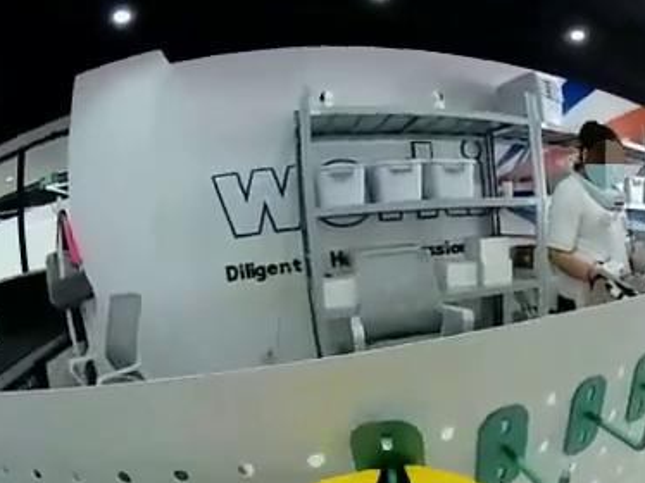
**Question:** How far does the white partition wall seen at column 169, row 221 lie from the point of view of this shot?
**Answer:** about 2.4 metres

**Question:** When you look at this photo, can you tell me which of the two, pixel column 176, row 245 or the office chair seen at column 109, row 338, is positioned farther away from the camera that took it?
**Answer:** pixel column 176, row 245

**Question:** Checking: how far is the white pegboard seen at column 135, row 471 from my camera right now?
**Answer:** about 0.1 metres

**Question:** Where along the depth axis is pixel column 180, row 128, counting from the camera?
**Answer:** about 2.4 metres

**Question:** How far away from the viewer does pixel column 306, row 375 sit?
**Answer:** about 0.1 metres

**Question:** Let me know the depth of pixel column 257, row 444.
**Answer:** about 0.1 metres

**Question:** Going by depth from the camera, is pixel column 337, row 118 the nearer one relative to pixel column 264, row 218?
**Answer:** yes

